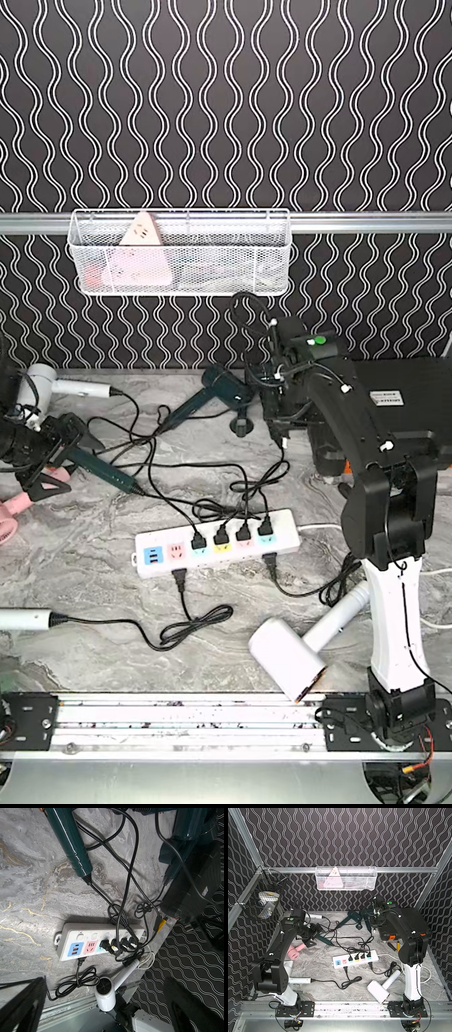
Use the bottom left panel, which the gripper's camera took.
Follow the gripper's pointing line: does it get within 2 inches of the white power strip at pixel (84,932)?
no
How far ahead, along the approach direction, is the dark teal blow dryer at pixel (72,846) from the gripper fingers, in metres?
0.142 metres or so.
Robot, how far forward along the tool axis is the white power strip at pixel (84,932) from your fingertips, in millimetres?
168 millimetres more.
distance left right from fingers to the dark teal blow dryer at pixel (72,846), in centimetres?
From here, 4.8 centimetres to the left.
